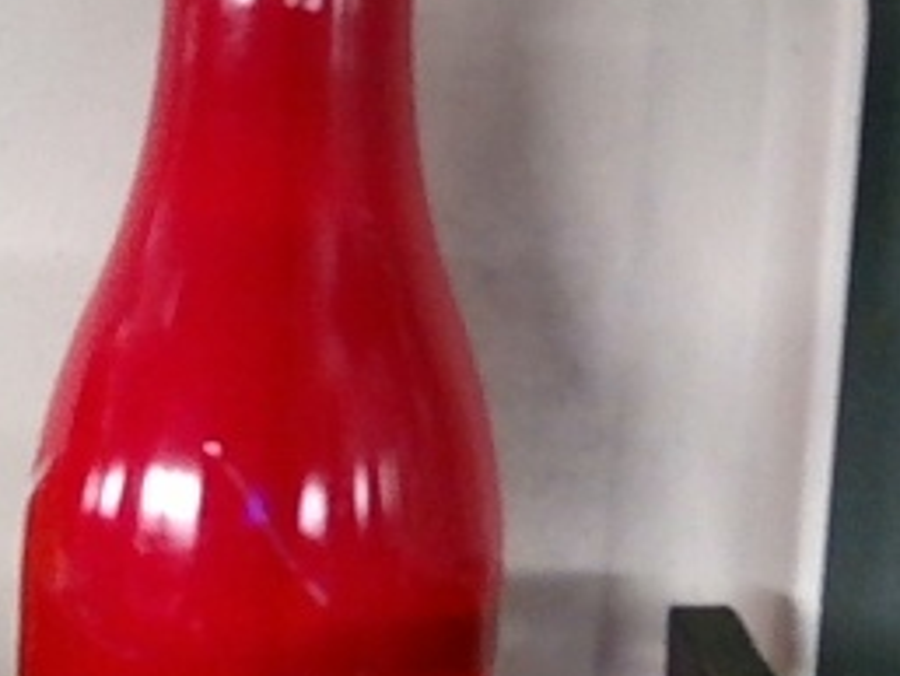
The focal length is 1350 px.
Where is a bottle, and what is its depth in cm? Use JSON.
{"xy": [260, 534], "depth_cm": 12.8}
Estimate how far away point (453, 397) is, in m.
0.141
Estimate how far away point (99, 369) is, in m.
0.139
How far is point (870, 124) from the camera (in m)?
0.169
